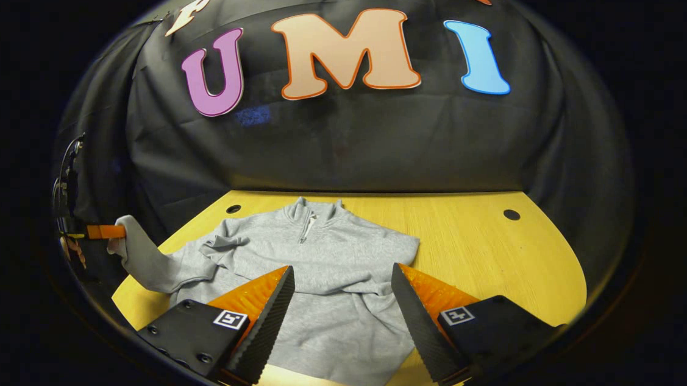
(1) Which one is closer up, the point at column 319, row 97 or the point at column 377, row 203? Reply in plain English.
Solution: The nearer one is the point at column 319, row 97.
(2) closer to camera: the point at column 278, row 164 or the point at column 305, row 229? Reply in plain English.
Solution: The point at column 305, row 229, I think.
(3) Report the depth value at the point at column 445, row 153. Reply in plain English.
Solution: About 18.7 inches.
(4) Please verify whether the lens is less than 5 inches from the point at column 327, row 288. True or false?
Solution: False.
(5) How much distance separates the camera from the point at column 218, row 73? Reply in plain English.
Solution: 15.8 inches or so.
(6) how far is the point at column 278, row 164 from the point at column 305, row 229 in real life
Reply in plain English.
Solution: Around 10.6 inches, point to point.
